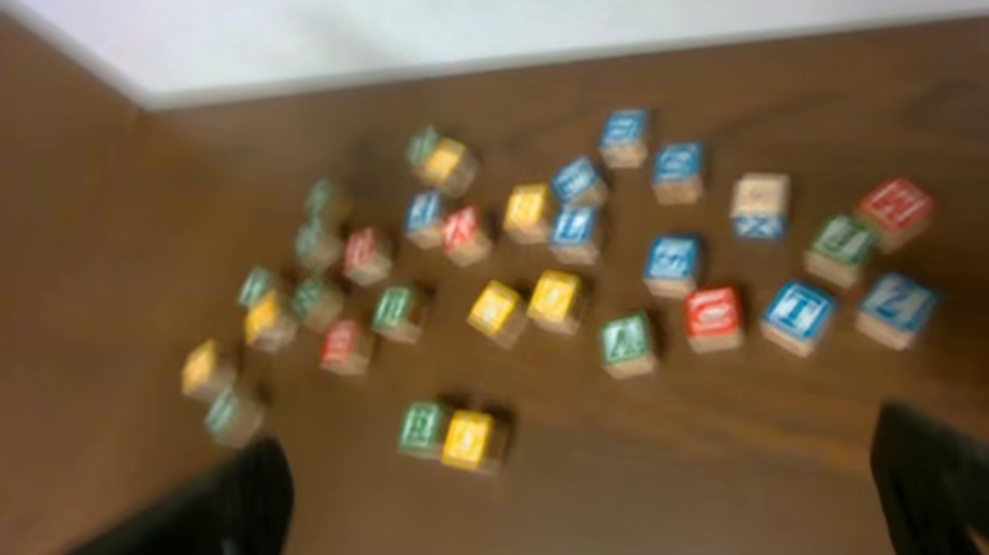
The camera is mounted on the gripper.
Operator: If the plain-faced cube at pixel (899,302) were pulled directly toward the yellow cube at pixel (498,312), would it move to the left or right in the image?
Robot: left
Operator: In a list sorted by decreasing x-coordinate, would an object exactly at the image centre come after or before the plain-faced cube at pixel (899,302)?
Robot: after
